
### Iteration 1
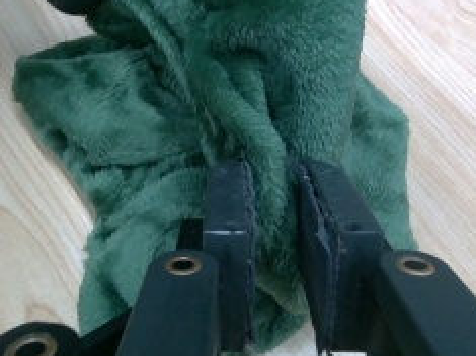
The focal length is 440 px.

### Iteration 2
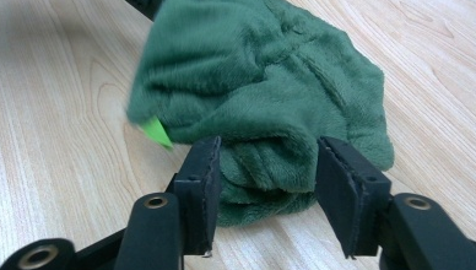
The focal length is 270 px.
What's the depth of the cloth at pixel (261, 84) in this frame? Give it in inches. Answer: About 5.3 inches.
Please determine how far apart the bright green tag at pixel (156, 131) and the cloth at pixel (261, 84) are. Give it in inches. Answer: About 2.4 inches.
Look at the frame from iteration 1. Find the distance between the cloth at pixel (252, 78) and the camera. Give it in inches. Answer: About 4.6 inches.
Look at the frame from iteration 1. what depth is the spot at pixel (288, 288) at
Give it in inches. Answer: About 4.0 inches.
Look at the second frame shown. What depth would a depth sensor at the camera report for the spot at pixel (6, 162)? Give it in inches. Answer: About 6.7 inches.
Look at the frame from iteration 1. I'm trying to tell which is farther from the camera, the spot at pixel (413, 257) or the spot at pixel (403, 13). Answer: The spot at pixel (403, 13).
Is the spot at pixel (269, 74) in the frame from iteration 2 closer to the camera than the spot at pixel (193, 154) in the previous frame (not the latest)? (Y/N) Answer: Y.
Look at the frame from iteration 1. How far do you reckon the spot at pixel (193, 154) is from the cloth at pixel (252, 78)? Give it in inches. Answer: About 2.3 inches.
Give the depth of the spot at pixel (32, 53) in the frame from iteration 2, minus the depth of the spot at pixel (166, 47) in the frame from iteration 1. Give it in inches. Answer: 2.9 inches.
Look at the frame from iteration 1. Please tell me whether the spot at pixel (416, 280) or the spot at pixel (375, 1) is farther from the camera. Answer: The spot at pixel (375, 1).
